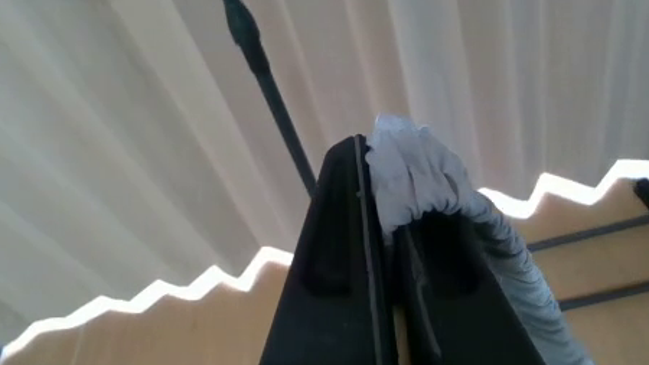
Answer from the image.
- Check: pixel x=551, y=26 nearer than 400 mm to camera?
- no
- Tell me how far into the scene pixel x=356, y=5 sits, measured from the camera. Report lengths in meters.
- 0.835 m
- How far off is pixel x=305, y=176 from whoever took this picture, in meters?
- 0.767 m
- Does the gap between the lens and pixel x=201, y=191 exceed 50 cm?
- yes
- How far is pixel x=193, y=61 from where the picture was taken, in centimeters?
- 86.0 cm
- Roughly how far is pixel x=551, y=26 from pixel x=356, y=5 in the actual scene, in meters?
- 0.408 m
